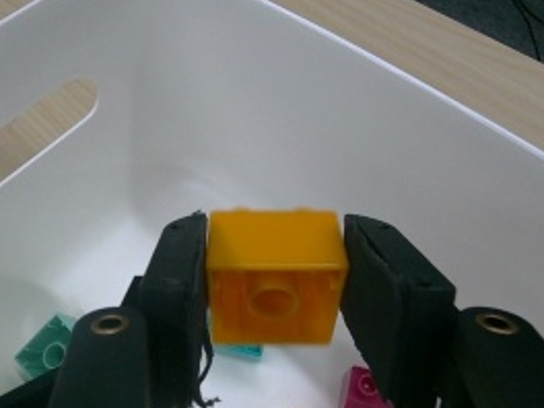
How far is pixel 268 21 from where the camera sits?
16.8 cm

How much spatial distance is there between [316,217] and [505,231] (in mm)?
81

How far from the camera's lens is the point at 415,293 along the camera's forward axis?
0.239 ft

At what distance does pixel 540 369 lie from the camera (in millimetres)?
61

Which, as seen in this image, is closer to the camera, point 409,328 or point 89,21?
point 409,328

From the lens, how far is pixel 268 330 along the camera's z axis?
0.344ft

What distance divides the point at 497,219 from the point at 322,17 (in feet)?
0.91

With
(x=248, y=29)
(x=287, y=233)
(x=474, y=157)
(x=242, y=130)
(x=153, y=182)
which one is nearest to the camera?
(x=287, y=233)

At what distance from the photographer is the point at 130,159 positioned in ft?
0.84

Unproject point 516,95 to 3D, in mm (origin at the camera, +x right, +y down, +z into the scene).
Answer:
(176, -78, 340)

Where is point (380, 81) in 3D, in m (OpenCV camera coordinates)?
(0.035, -0.041, 0.153)

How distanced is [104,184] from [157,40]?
8.9cm

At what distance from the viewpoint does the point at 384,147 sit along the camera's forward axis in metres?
0.17

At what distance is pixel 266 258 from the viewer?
9.6 centimetres

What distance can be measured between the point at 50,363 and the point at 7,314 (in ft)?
0.14

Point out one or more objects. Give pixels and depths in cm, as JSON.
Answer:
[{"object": "teal brick", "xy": [46, 349], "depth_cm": 21.7}]

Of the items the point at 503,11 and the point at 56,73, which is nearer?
the point at 56,73

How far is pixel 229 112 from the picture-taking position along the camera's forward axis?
22.4cm
